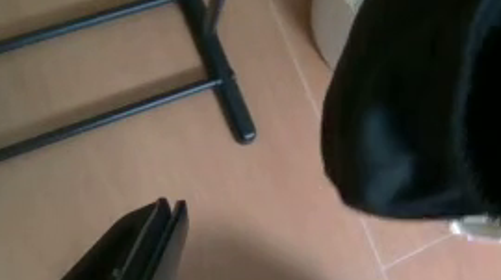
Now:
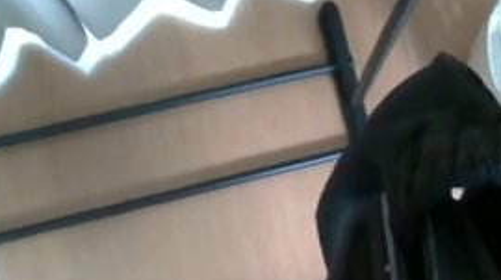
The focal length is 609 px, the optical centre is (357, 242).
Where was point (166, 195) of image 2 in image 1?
[12, 149]
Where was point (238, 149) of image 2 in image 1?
[86, 91]
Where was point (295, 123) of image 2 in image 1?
[147, 58]
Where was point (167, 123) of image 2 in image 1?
[0, 69]
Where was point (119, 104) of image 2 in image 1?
out of view
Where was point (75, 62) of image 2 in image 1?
out of view
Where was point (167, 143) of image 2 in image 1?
[4, 92]
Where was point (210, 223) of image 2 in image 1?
[68, 174]
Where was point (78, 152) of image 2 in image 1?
out of view
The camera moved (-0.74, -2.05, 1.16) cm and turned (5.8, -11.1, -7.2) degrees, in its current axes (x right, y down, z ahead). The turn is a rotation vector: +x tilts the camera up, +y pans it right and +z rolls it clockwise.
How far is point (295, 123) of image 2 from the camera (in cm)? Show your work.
In image 1: (147, 58)
Lens distortion: small
With the camera's turn undone = (147, 58) rotated by (-5.8, 11.1, 7.2) degrees = (295, 114)
Shift in y = 114 - 123 = -9 px, too small to triangulate
Estimated depth ≈ 111.1 cm
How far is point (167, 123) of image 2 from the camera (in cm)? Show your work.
In image 1: (0, 69)
Lens distortion: small
With the camera's turn undone = (0, 69) rotated by (-5.8, 11.1, 7.2) degrees = (168, 114)
Shift in y = 114 - 123 = -9 px, too small to triangulate
Estimated depth ≈ 107.7 cm
